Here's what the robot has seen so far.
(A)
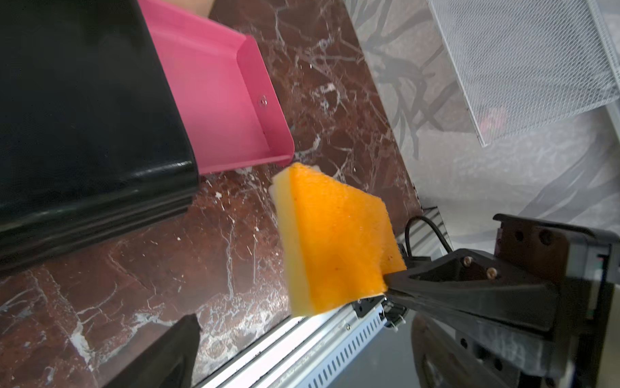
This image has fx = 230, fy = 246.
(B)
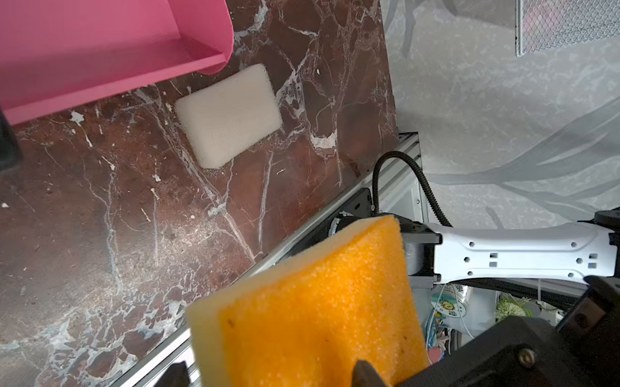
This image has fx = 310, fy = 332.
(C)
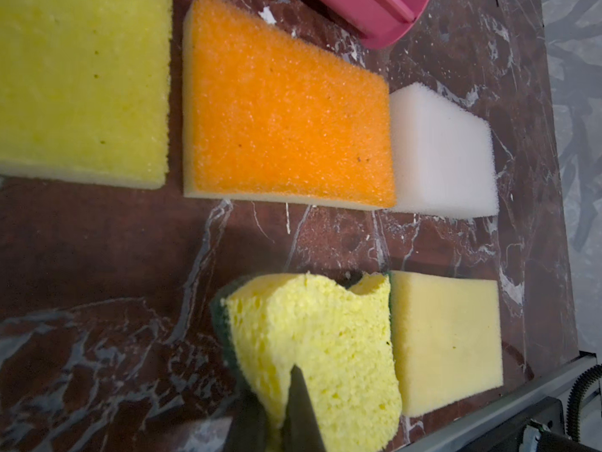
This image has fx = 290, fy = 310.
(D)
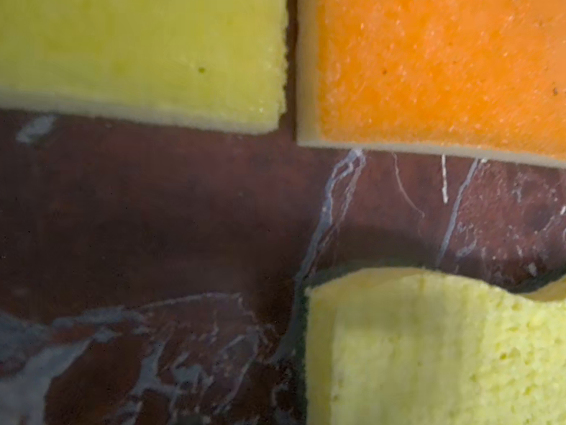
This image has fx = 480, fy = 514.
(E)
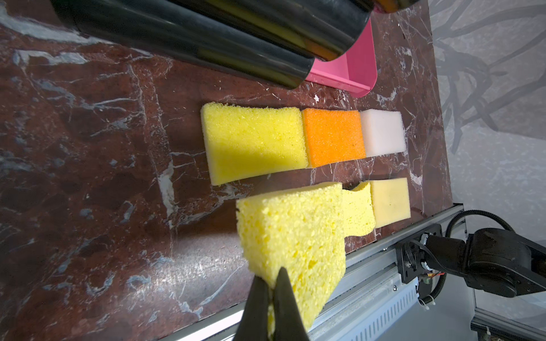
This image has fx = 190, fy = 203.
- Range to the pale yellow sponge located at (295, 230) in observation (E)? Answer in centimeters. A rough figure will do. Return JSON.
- {"result_cm": 9}
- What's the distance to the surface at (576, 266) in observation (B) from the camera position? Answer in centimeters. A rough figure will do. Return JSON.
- {"result_cm": 39}
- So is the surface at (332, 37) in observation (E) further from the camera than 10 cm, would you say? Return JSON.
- {"result": true}
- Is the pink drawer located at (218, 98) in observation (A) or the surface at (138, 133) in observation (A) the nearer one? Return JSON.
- {"result": "surface at (138, 133) in observation (A)"}
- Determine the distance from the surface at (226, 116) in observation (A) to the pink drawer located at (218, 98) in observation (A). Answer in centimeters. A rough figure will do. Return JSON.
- {"result_cm": 2}
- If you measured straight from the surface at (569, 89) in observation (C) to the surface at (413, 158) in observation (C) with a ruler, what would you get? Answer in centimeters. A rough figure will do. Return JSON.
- {"result_cm": 56}
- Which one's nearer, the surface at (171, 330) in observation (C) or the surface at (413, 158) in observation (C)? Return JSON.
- {"result": "surface at (171, 330) in observation (C)"}
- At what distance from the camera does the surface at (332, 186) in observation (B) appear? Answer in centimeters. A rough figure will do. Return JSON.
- {"result_cm": 50}
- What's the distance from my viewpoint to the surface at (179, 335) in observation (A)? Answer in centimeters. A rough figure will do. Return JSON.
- {"result_cm": 8}
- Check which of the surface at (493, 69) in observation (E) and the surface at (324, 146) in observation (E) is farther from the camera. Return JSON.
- {"result": "surface at (493, 69) in observation (E)"}
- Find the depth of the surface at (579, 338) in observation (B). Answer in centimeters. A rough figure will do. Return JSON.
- {"result_cm": 15}
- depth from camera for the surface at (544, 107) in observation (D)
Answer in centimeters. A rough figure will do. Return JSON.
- {"result_cm": 14}
